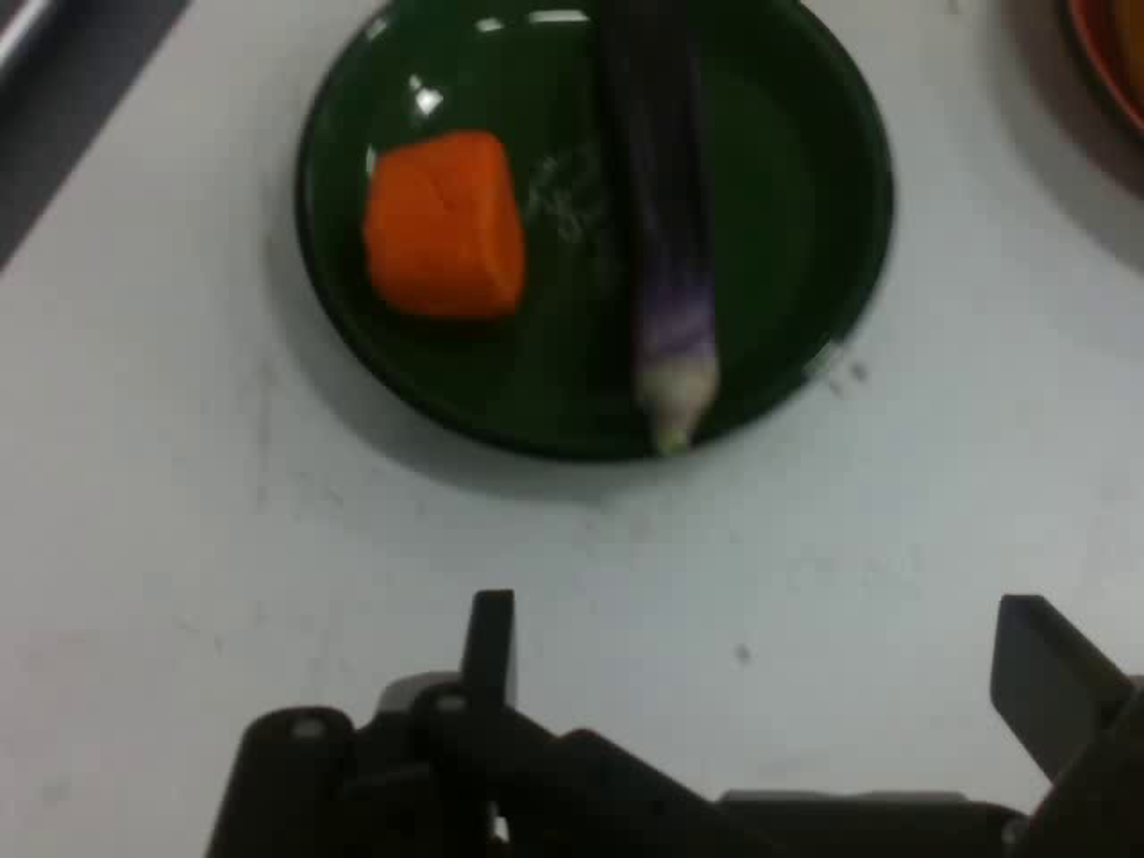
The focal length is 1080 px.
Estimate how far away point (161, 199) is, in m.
0.429
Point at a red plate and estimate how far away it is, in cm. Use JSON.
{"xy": [1112, 54], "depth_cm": 43.5}
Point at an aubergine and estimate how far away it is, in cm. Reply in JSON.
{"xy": [656, 217], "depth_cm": 37.8}
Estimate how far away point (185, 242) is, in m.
0.423
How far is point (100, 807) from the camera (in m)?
0.359
